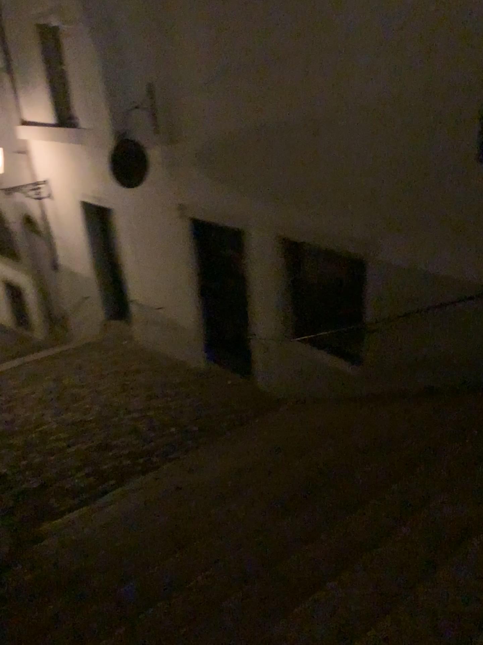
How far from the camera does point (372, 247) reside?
483 centimetres

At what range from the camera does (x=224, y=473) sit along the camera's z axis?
437cm

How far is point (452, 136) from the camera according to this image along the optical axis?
153 inches

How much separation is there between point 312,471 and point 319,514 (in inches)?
29.9

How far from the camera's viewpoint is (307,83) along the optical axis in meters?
4.81

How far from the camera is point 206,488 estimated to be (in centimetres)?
417

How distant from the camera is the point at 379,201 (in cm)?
457

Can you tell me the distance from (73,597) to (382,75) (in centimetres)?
416

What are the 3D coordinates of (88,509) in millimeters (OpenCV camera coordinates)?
(-1343, 1703, 4730)

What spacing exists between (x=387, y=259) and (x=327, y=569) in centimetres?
300

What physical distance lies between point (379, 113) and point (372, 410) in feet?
8.22

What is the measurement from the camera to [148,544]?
3436mm

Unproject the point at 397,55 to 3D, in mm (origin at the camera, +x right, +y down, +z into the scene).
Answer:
(1172, -1937, 4004)

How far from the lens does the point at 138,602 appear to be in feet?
8.77

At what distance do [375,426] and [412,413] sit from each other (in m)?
0.33

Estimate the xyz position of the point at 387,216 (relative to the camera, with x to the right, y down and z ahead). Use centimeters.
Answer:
(125, -84, 456)

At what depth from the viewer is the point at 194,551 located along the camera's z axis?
3.06 m

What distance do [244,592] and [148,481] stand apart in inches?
108

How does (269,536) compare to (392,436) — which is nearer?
(269,536)
